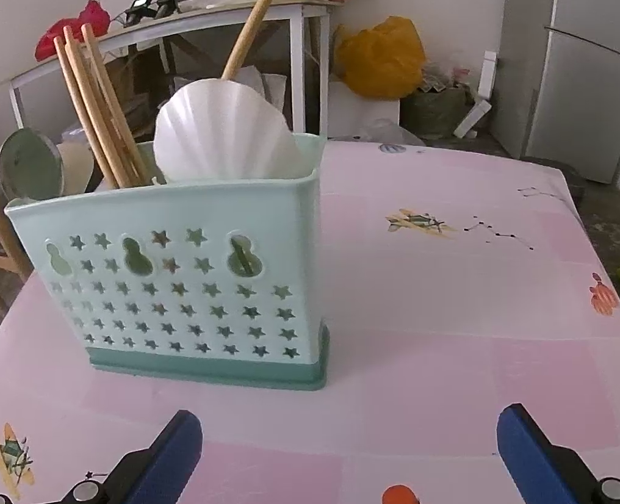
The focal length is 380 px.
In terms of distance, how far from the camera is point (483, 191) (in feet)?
1.412

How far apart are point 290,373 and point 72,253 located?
0.148 meters

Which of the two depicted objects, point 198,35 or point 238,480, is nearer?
point 238,480

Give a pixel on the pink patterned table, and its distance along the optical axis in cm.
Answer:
(443, 346), 24.6 cm

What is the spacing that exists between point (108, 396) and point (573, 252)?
0.449 metres

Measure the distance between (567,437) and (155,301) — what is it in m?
0.265

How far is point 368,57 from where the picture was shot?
1.493 metres

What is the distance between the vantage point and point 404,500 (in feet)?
0.533

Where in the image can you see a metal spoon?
(31, 166)

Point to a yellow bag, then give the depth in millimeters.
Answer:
[382, 54], 1501 millimeters

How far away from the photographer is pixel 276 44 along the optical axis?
1.678 metres

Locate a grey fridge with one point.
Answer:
(589, 29)

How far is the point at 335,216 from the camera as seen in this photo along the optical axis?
0.386 m

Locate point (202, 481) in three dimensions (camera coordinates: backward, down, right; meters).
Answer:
(-0.177, 0.126, -0.064)

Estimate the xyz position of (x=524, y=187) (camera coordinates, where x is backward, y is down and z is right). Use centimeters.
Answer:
(-44.8, -9.8, 28.7)

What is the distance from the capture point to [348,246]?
1.132ft

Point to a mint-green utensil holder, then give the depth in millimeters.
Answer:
(180, 285), 185 millimeters

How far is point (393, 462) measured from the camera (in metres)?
0.181

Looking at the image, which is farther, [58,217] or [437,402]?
[437,402]

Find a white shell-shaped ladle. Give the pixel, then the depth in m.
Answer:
(223,139), 0.142 m

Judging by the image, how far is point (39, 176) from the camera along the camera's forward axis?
0.190 meters

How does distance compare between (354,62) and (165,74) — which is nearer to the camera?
(354,62)

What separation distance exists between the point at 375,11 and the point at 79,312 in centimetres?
207.3
